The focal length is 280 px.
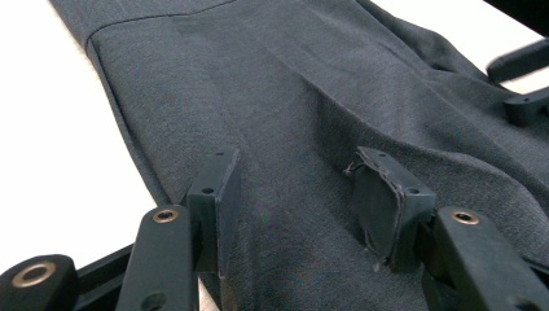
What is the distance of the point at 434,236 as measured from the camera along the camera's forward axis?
68 millimetres

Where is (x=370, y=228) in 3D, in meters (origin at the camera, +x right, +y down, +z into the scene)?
(0.030, 0.023, 0.089)

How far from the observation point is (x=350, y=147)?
0.159 meters

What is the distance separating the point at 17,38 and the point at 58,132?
84 mm

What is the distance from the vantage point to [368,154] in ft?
0.320

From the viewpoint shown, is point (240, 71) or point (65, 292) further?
point (240, 71)

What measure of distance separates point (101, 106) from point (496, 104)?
0.269 meters

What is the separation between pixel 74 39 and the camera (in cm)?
18.8

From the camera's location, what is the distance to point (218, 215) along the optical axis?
72mm

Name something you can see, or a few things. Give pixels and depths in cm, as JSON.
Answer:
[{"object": "cloth", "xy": [291, 84], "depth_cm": 18.5}]

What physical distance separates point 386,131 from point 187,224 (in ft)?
0.477

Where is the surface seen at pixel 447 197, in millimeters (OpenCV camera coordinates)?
(85, 21, 137)

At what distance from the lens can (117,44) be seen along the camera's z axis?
172 mm

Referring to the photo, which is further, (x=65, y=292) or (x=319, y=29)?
(x=319, y=29)

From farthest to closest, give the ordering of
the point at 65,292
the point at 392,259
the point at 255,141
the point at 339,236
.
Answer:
1. the point at 255,141
2. the point at 339,236
3. the point at 392,259
4. the point at 65,292

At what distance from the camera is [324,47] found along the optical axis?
0.691ft

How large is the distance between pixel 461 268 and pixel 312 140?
0.113 m

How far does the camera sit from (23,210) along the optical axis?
0.124 meters
